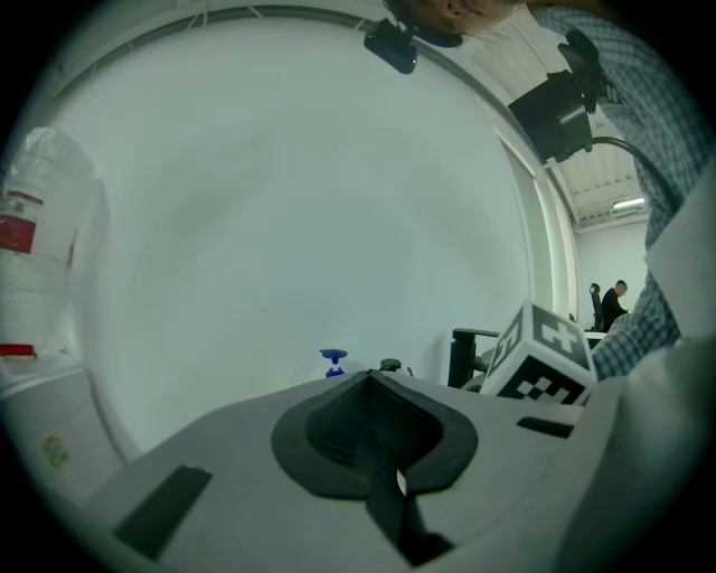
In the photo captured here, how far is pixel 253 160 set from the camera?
10.08 inches

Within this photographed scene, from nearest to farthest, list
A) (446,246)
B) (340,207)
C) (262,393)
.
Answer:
(262,393)
(340,207)
(446,246)

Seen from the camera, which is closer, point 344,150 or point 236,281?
point 236,281

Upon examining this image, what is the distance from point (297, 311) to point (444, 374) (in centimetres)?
37.9

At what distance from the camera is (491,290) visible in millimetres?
458

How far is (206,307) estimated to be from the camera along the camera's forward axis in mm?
219

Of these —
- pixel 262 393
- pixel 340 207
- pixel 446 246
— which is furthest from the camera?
pixel 446 246

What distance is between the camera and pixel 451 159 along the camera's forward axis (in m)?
0.443

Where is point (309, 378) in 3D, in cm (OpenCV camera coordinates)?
(-8.9, 16.2, 26.7)

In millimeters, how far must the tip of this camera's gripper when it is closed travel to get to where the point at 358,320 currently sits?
199

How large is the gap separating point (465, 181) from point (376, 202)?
37.7 centimetres

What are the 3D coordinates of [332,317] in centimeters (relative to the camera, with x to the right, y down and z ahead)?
(-4.9, 5.5, 29.3)

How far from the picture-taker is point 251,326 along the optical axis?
0.802 feet

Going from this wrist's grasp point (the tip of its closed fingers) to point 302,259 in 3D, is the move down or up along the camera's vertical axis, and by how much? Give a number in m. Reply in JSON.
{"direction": "up", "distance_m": 0.101}

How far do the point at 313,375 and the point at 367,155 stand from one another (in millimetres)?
482

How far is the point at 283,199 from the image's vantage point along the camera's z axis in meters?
0.275

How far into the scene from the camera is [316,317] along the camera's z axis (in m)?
0.283

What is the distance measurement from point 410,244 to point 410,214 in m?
0.075

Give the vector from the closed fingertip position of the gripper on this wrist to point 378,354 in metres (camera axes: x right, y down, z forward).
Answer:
(0.027, 0.080, 0.207)

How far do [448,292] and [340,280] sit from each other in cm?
26.6

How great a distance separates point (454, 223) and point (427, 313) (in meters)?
0.264

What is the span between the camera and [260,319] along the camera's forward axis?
25.0cm

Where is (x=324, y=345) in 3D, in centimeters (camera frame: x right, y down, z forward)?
(-6.2, 10.3, 28.3)

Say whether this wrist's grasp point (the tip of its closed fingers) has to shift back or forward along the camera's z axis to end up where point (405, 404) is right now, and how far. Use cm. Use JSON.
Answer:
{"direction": "back", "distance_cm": 4.2}

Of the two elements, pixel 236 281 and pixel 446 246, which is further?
pixel 446 246

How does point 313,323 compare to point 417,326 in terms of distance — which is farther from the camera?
point 417,326

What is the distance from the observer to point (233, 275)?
24.0 centimetres
